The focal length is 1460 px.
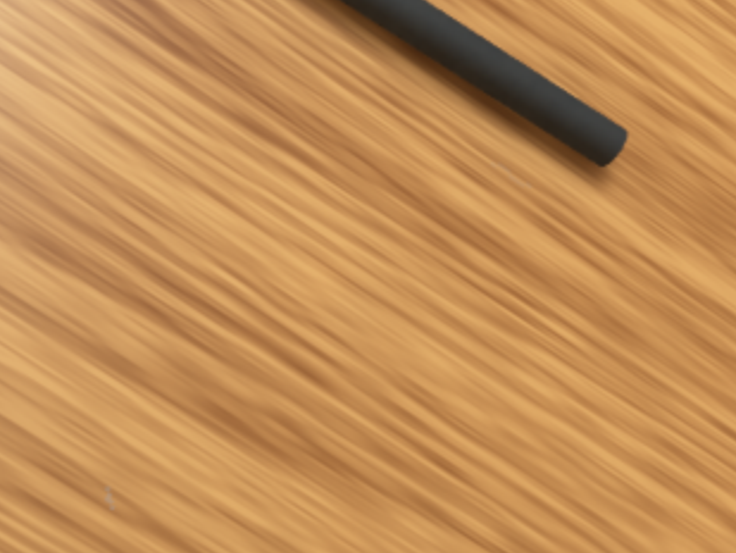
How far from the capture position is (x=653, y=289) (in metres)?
0.20

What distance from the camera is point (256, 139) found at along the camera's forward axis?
0.585 ft

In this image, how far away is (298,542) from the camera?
0.17 metres

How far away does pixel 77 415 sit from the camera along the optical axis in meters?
0.16

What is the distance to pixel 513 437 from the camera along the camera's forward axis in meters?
0.19

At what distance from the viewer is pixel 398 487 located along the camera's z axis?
0.582 feet

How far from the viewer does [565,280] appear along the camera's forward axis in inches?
7.64
